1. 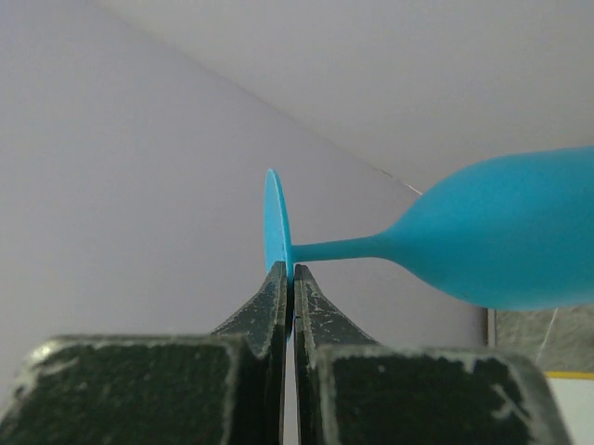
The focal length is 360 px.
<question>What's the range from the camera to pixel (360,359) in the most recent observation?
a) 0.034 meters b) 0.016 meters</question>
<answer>a</answer>
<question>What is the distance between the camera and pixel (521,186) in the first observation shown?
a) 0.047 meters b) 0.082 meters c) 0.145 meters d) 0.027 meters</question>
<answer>c</answer>
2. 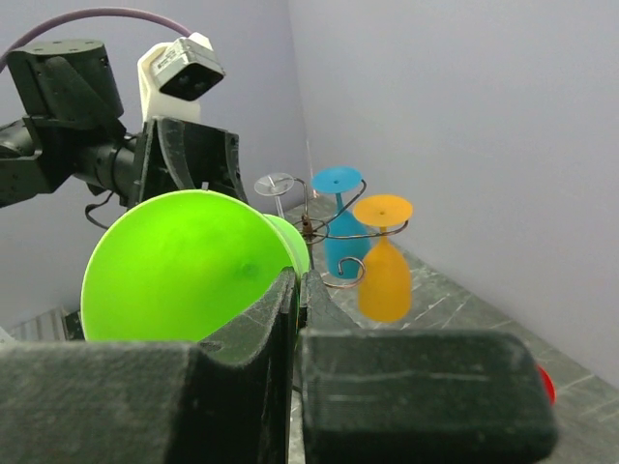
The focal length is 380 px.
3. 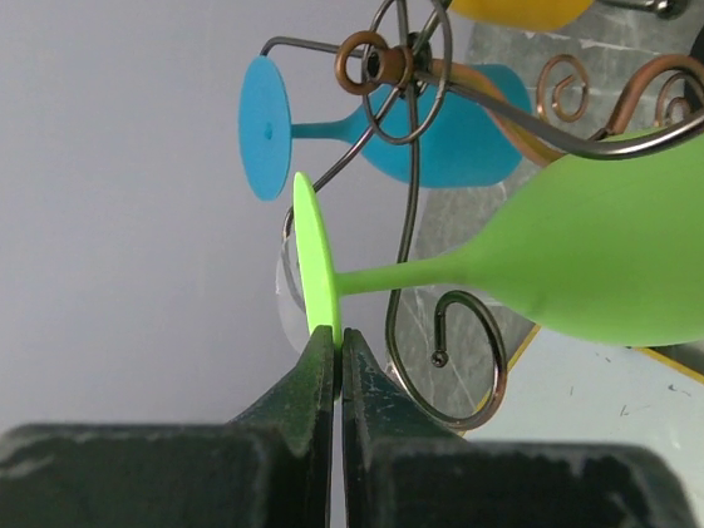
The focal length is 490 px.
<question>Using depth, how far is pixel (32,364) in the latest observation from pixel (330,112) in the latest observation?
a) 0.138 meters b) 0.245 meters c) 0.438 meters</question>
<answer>c</answer>
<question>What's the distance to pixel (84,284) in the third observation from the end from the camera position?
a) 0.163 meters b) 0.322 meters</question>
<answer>b</answer>
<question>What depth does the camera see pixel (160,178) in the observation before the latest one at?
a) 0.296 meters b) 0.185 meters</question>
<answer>a</answer>
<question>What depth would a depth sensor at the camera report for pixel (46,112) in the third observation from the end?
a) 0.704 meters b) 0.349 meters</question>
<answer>b</answer>
